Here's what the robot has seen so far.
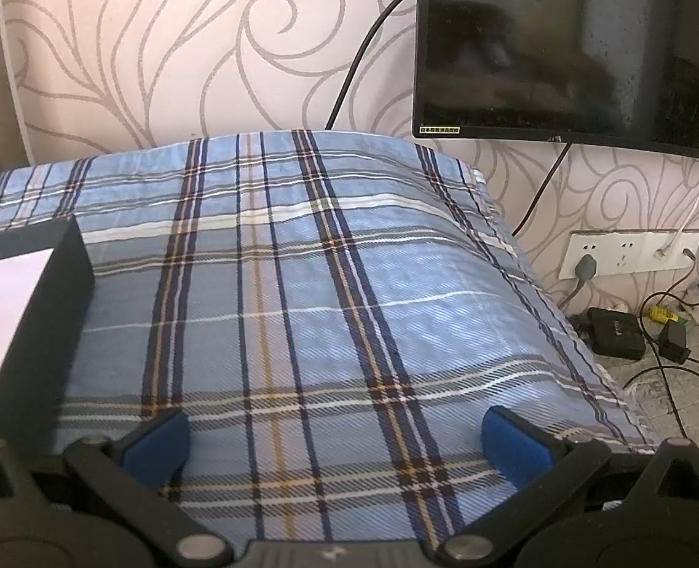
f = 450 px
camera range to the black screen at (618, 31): 15.1 inches
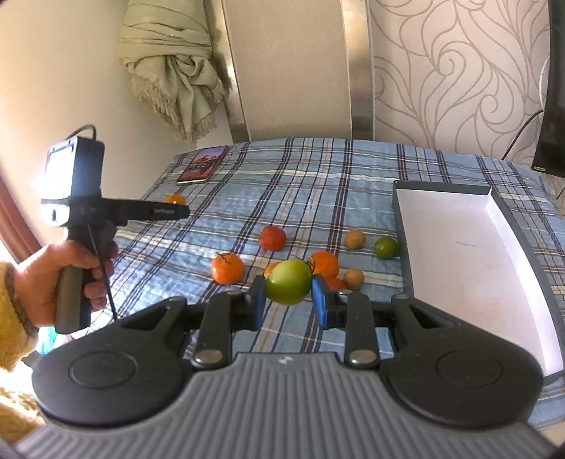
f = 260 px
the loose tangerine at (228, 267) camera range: 11.5 inches
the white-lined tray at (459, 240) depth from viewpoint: 11.6 inches
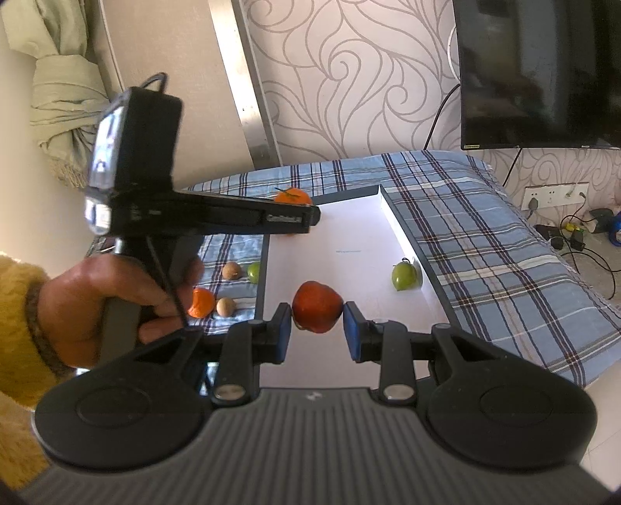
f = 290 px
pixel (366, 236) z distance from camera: 15.3 inches
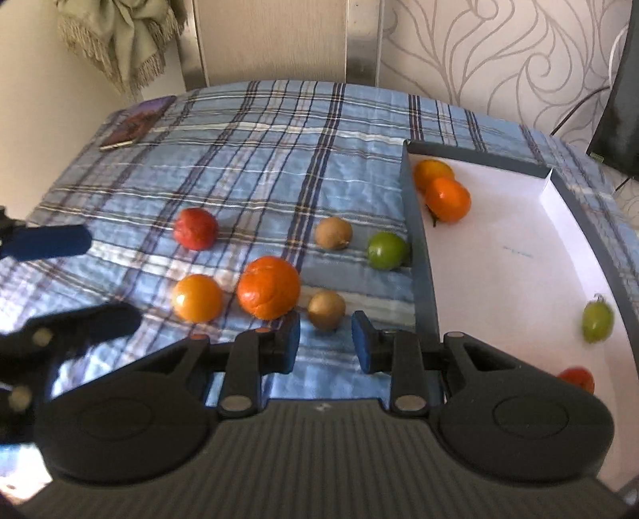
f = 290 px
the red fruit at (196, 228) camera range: 7.9 inches
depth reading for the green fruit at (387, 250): 7.6 inches
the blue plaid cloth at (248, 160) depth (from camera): 11.7 inches
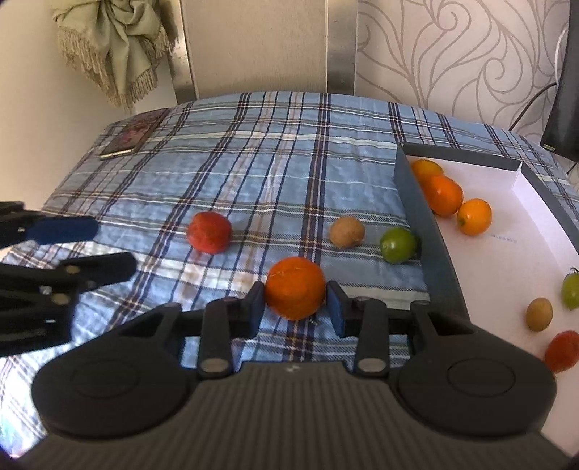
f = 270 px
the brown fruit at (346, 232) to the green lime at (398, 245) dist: 1.5 inches
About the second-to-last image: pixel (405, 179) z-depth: 9.4 inches
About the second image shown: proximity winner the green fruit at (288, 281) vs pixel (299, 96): the green fruit at (288, 281)
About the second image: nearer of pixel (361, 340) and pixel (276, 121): pixel (361, 340)
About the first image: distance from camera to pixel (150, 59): 16.6 inches
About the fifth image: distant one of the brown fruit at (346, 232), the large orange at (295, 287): the brown fruit
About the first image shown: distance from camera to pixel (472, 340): 7.3 inches
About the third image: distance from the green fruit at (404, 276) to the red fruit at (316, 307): 7.1 inches
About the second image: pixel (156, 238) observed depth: 15.3 inches
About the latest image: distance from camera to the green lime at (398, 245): 7.1 inches
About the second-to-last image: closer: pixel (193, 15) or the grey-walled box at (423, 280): the grey-walled box at (423, 280)
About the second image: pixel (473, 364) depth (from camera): 1.7 inches
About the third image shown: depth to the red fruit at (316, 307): 5.3 inches
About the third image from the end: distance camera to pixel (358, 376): 9.2 inches
